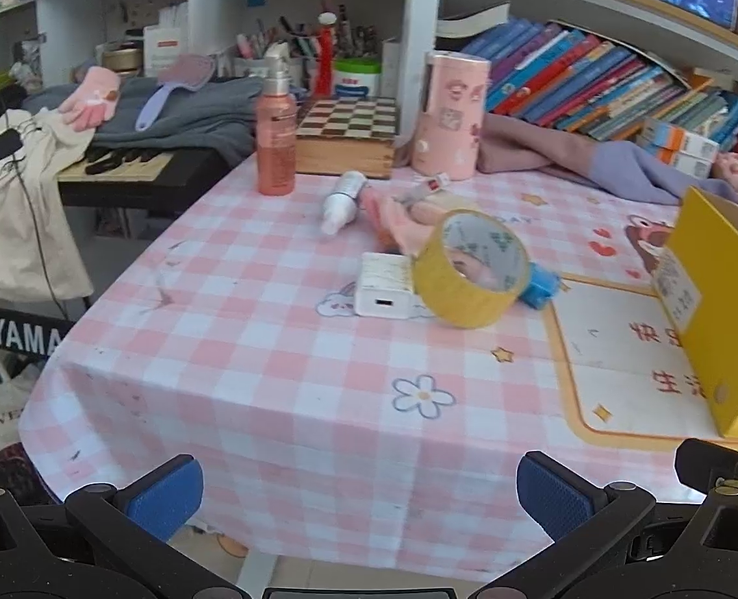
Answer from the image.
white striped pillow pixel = white striped pillow not found
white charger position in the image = (384,294)
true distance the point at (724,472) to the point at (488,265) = 0.30 m
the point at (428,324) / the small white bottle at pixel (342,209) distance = 0.16 m
